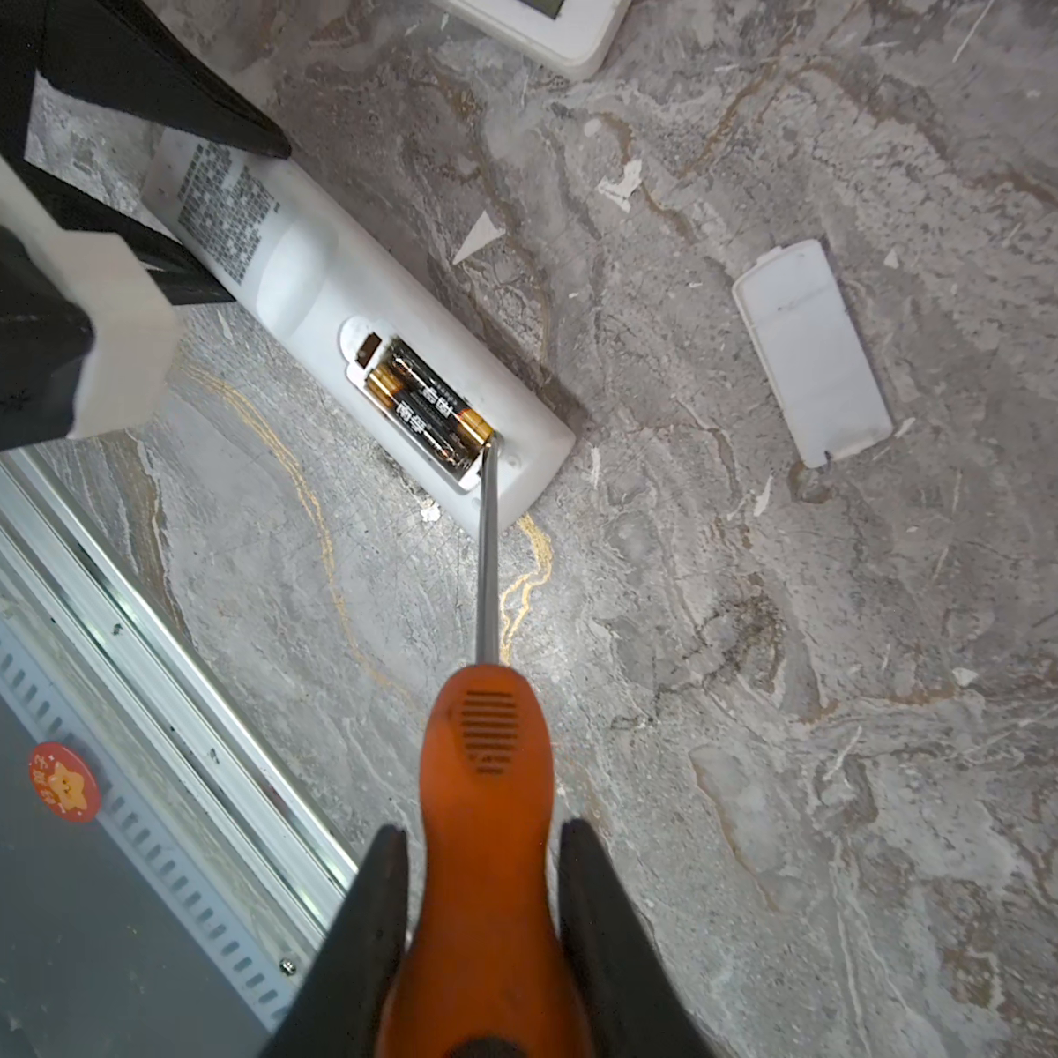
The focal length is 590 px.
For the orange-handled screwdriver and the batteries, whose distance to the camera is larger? the batteries
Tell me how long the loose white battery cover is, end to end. about 2.5 in
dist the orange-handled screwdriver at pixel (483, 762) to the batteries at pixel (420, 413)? about 5.4 in
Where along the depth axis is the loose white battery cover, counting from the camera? about 6.9 in
